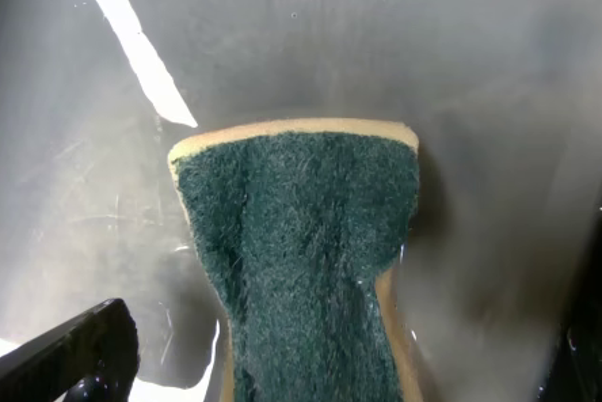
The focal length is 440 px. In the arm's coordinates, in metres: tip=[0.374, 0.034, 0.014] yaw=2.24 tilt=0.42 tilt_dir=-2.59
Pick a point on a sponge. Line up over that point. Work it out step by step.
Sponge: pixel (301, 262)
Going straight down, the gripper lands at: (350, 322)
Gap right in the picture: about -0.010 m
Gap up in the picture: about 0.015 m
Picture right, in the arm's axes = (cos(yaw), sin(yaw)) = (cos(2.24), sin(2.24)) = (-0.620, 0.784)
Picture up, in the arm's axes = (-sin(yaw), cos(yaw)) = (-0.784, -0.620)
Move = gap right * picture right + gap up * picture up = -0.010 * (-0.620, 0.784) + 0.015 * (-0.784, -0.620) = (-0.006, -0.017) m
Target = tip + move = (0.374, 0.034) + (-0.006, -0.017) = (0.368, 0.017) m
Distance to move = sqrt((-0.006)^2 + (-0.017)^2) = 0.018 m
Lined up already (within 0.02 m)? 0.018 < 0.02, so yes
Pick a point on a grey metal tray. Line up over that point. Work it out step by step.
Grey metal tray: pixel (463, 84)
Going straight down, the gripper lands at: (350, 322)
Gap right in the picture: about 0.031 m
Gap up in the picture: about 0.055 m
Picture right, in the arm's axes = (cos(yaw), sin(yaw)) = (cos(2.24), sin(2.24)) = (-0.620, 0.784)
Picture up, in the arm's axes = (-sin(yaw), cos(yaw)) = (-0.784, -0.620)
Move = gap right * picture right + gap up * picture up = 0.031 * (-0.620, 0.784) + 0.055 * (-0.784, -0.620) = (-0.062, -0.010) m
Target = tip + move = (0.374, 0.034) + (-0.062, -0.010) = (0.312, 0.024) m
Distance to move = sqrt((-0.062)^2 + (-0.010)^2) = 0.063 m
Lined up already (within 0.02 m)? 0.063 >= 0.02, so no
